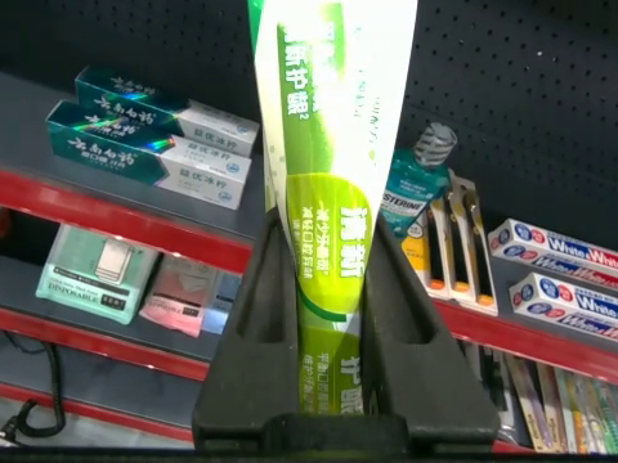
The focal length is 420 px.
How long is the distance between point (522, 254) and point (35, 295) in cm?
81.3

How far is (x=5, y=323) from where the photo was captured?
0.746 meters

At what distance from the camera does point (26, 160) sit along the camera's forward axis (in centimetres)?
44.1

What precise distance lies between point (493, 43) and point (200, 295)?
64.5cm

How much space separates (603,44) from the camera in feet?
1.905

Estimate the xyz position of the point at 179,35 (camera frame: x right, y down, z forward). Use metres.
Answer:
(-0.195, -0.292, 0.620)

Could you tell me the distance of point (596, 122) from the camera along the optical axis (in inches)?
26.37

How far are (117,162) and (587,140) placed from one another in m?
0.692

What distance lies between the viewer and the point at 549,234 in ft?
1.944

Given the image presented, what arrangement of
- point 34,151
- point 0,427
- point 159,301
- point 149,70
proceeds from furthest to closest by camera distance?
point 0,427, point 159,301, point 149,70, point 34,151

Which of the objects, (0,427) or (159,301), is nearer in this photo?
(159,301)

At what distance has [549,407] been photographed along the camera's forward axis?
963 millimetres

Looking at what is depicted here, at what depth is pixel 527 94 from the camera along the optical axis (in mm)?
645

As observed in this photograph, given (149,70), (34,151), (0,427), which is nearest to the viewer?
(34,151)

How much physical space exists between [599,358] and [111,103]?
2.227 ft

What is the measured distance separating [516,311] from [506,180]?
28.5 cm

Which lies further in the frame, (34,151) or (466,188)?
(466,188)

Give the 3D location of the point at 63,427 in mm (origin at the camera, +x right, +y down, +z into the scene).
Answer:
(-625, 498, 1034)

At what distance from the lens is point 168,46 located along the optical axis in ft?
2.068

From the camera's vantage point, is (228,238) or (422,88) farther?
(422,88)

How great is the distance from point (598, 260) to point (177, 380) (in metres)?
0.991

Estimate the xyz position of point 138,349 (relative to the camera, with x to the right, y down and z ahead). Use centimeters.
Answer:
(-32.5, 22.3, 78.0)

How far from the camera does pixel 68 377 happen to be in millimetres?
1067
